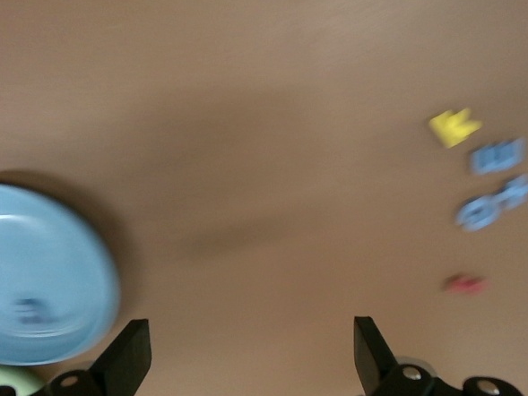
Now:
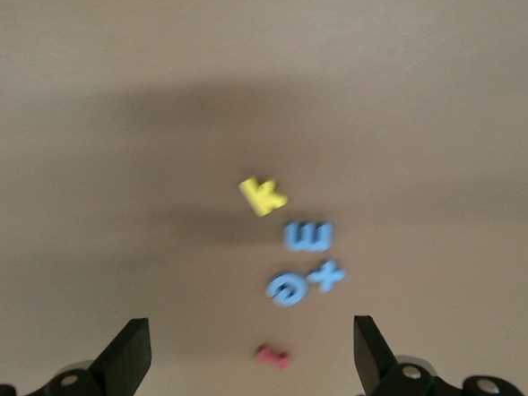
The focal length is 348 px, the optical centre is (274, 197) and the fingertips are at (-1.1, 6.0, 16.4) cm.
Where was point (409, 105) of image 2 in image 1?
out of view
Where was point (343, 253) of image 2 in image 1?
out of view
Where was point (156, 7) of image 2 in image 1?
out of view
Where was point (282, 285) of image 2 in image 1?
[470, 211]
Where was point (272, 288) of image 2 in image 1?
[460, 215]
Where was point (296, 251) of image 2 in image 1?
[483, 174]
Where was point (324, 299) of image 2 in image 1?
[515, 215]
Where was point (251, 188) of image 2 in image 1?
[440, 123]
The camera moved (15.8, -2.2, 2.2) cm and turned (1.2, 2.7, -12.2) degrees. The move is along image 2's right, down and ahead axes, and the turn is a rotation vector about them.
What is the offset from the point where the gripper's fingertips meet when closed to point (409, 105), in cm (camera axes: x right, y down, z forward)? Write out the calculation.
Match in image 1: out of view, so can't triangulate
Depth by eye ≈ 25.5 cm
Right of the camera = (x - centre x) × depth / focal length = (409 - 274) × 25.5 / 348 = 9.9 cm
Down from the camera = (y - centre y) × depth / focal length = (105 - 197) × 25.5 / 348 = -6.7 cm
Offset = (right, down, depth) - fingertips = (9.9, -6.7, 25.5) - (-1.1, 6.0, 16.4) = (11.0, -12.7, 9.1) cm
Between the fingers? no
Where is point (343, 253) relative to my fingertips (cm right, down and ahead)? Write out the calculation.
Match in image 1: out of view, so can't triangulate
Depth by eye ≈ 30.1 cm
Right of the camera = (x - centre x) × depth / focal length = (343 - 274) × 30.1 / 348 = 6.0 cm
Down from the camera = (y - centre y) × depth / focal length = (253 - 197) × 30.1 / 348 = 4.8 cm
Offset = (right, down, depth) - fingertips = (6.0, 4.8, 30.1) - (-1.1, 6.0, 16.4) = (7.1, -1.2, 13.7) cm
Between the fingers? no
